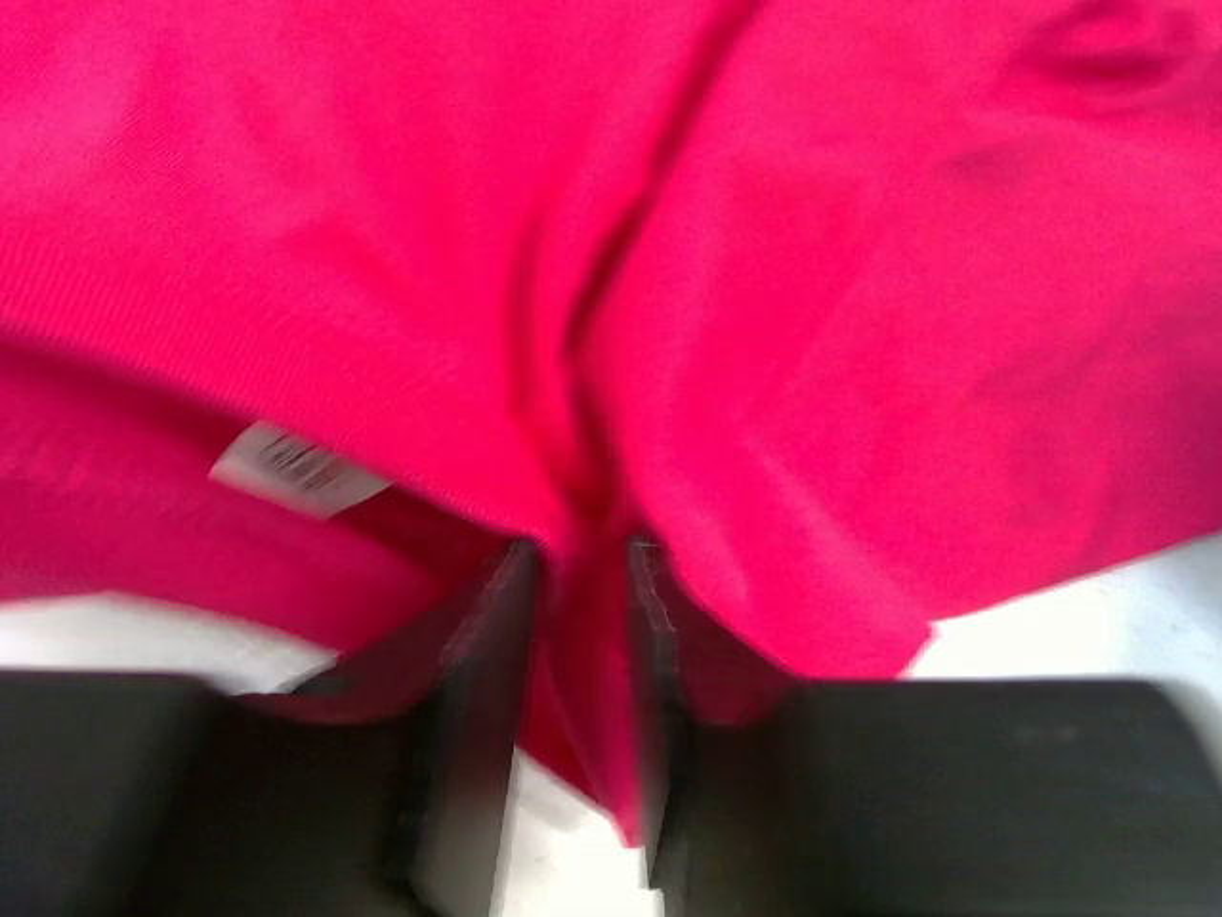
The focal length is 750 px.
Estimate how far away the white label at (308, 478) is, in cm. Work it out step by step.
True size ≈ 2.5 cm
Endpoints: (230, 447), (361, 500)
Size in pixels = sqrt((361 - 230)^2 + (500 - 447)^2) = 141 px
Distance from the camera = focal length * true size / size in pixels = 750 * 2.5 / 141 = 13.3 cm
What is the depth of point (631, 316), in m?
0.140
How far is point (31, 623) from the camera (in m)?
0.153
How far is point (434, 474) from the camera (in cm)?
13.1
